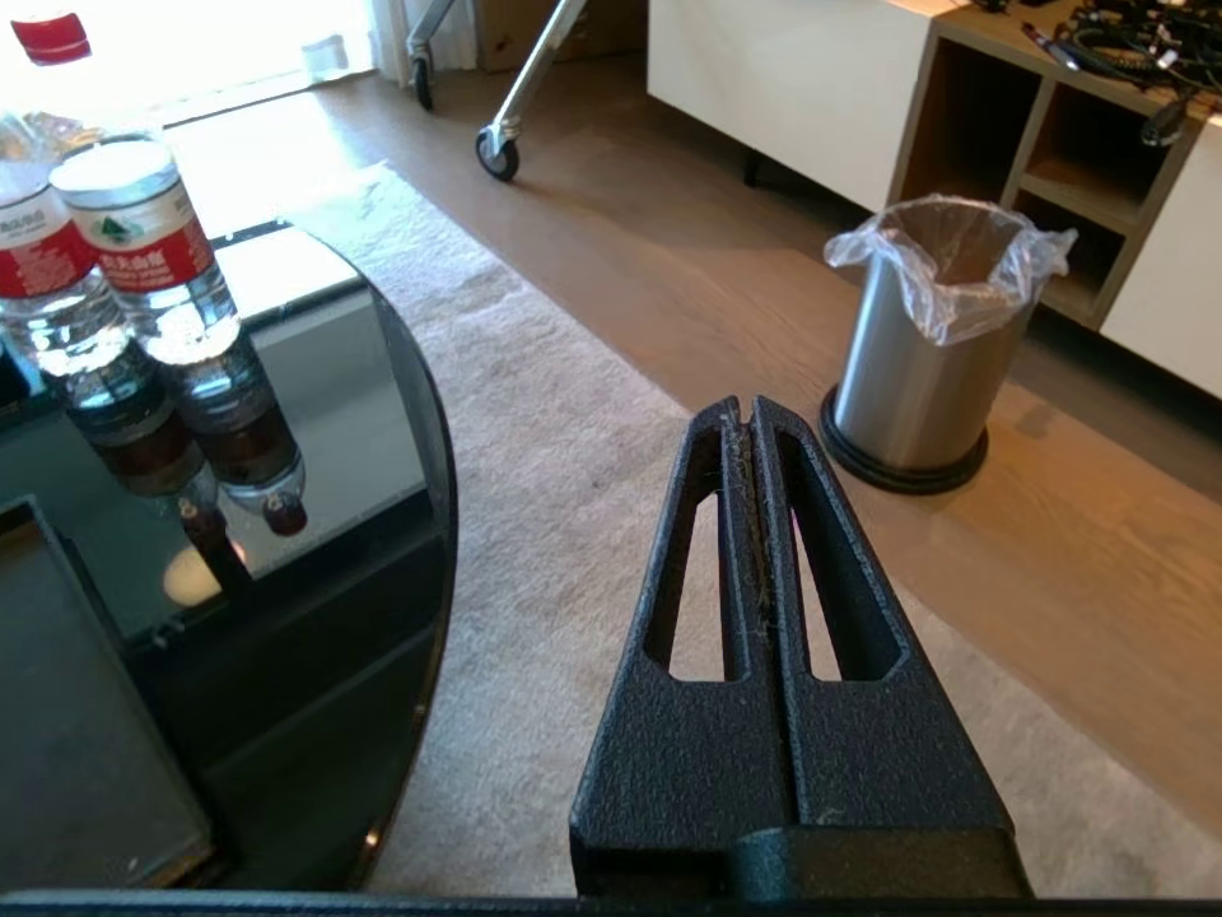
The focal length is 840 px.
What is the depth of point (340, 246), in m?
1.434
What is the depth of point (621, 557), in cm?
100.7
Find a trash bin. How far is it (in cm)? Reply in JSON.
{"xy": [959, 259], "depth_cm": 103.4}
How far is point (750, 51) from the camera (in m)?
1.409
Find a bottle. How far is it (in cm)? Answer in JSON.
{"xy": [116, 176], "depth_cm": 46.1}
